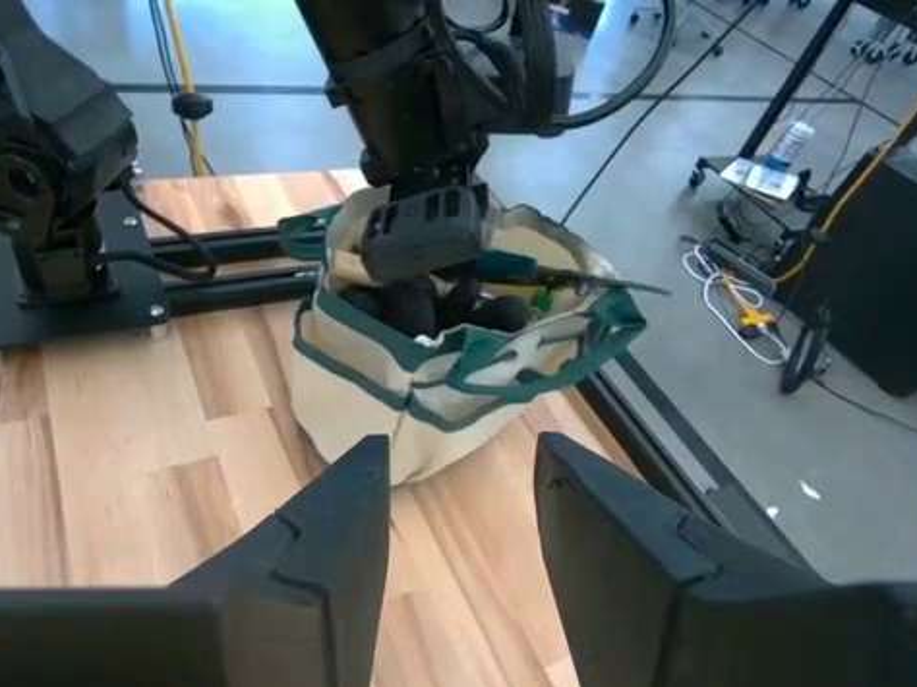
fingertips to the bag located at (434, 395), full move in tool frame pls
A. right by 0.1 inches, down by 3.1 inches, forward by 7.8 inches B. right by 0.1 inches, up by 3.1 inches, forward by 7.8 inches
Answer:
A.
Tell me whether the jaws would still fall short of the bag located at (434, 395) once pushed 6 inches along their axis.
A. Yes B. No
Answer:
A.
